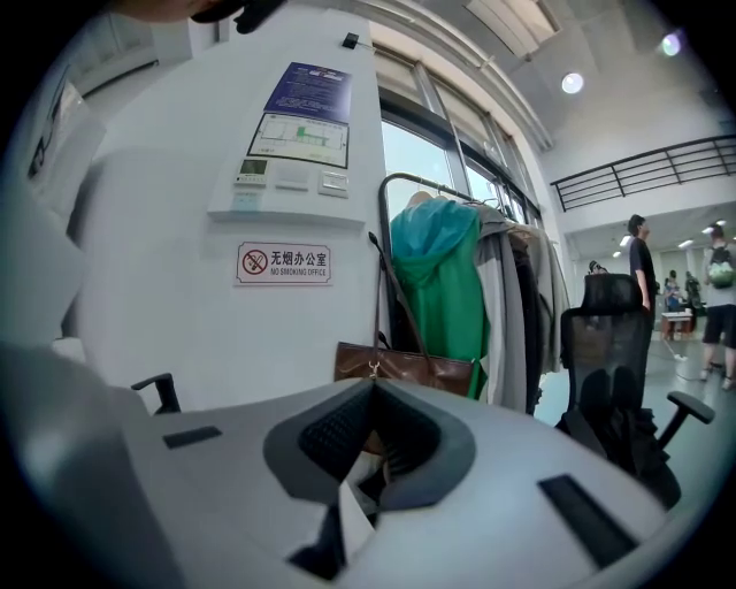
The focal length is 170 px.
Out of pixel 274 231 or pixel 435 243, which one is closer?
pixel 274 231

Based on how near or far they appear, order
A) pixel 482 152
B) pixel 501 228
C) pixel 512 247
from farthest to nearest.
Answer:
pixel 482 152 → pixel 512 247 → pixel 501 228

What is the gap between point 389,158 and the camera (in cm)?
106.3

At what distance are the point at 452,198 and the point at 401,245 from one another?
1.279ft

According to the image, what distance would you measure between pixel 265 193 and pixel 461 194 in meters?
0.756

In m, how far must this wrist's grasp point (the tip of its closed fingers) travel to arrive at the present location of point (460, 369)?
0.388

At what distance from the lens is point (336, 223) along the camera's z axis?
467 millimetres

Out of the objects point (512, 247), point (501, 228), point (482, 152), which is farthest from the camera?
point (482, 152)

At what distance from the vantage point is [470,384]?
37.8 centimetres

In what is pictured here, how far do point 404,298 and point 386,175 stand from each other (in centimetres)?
43.5

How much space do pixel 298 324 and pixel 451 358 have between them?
417 millimetres

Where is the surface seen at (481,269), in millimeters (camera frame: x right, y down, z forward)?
(281, -60, 400)

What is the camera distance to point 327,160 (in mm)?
436

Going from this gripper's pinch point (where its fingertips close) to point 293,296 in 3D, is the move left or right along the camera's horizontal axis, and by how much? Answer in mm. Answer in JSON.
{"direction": "left", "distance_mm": 195}

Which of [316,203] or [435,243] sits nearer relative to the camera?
[316,203]

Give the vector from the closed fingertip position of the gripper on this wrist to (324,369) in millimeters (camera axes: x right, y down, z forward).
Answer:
(-121, 157, 340)

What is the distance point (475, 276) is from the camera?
0.412 metres

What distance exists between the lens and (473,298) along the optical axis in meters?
0.413

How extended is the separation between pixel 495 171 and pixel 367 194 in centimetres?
219.8

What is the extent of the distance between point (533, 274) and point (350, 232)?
2.068ft

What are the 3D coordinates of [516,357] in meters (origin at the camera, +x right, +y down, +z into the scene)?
(0.346, 0.152, 0.329)

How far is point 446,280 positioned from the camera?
1.580 ft

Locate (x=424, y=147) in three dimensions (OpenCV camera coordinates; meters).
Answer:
(0.477, -1.301, 1.248)

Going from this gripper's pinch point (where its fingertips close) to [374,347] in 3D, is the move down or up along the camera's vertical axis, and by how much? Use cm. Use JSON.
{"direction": "down", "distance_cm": 9.5}

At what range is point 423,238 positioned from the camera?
19.38 inches

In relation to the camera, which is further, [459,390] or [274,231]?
[274,231]

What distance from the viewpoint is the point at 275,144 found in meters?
0.370
